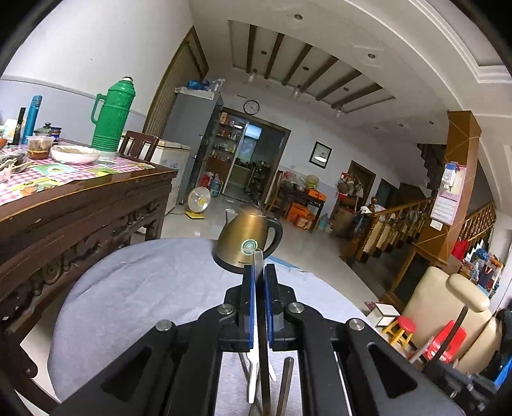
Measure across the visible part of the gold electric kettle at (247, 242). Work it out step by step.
Real size ≈ 22.5 cm
Edges: (238, 273), (259, 204)
Size in the image = √((259 - 238)² + (273 - 204)²) = 72 px
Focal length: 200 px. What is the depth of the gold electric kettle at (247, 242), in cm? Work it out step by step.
Distance from the camera = focal length × real size / size in the image = 200 × 22.5 / 72 = 62.5 cm
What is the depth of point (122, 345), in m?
0.226
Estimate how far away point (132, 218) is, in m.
0.570
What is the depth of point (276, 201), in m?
4.516
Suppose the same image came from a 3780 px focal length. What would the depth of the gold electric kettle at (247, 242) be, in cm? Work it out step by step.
Distance from the camera = focal length × real size / size in the image = 3780 × 22.5 / 72 = 1181.2 cm
